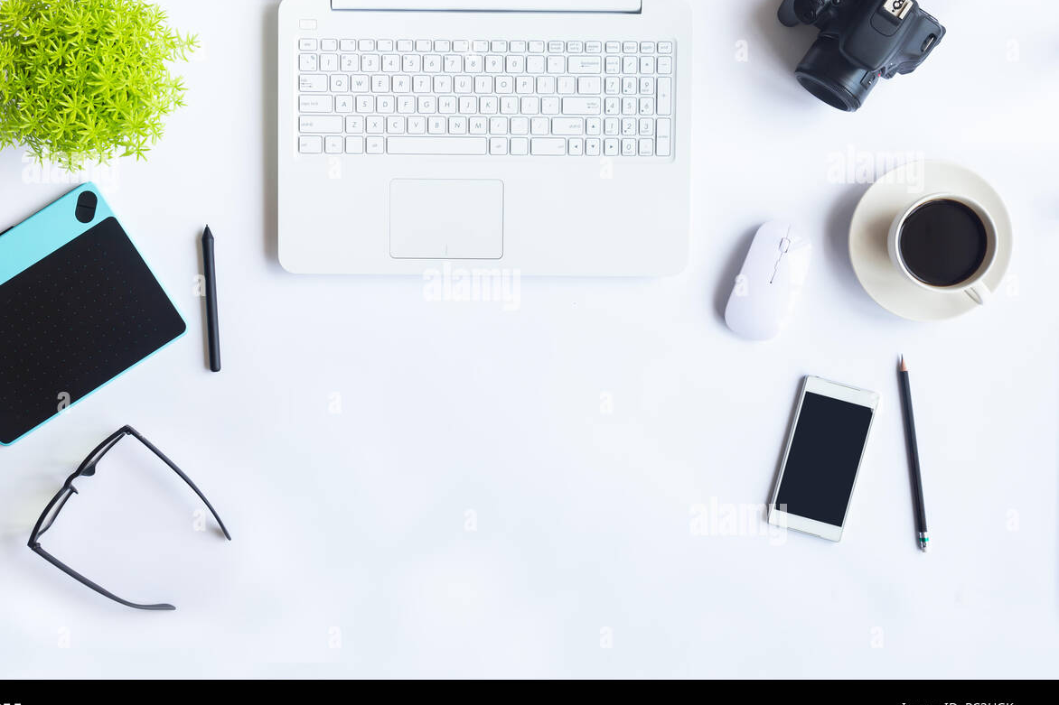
- Before the grasp: does the eyeglasses fit within a 63mm grip aperture?
- no
- Before the grasp: does the white saucer fit within a 300mm grip aperture?
- yes
- Before the grasp: does the white smartphone fit within a 40mm grip aperture?
- no
- Give me the range from the camera to the laptop keyboard.
- I'd estimate 771mm.
